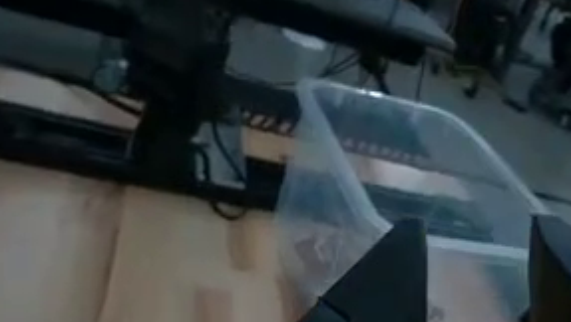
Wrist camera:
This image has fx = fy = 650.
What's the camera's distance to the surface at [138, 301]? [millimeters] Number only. 509
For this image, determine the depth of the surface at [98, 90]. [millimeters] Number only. 762
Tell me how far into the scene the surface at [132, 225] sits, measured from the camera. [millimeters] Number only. 587
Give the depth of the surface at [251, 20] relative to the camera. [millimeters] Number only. 1007
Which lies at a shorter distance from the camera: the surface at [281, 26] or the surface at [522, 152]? surface at [281, 26]
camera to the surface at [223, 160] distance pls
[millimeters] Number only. 678
